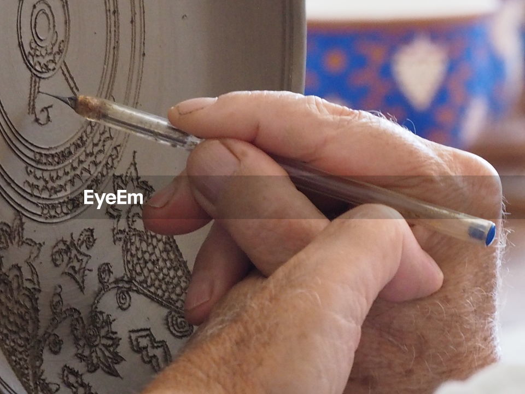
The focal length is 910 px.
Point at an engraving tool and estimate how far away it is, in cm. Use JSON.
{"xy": [294, 169], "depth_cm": 27.4}
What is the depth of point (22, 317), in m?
0.28
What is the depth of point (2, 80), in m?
0.27
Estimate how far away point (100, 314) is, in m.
0.32
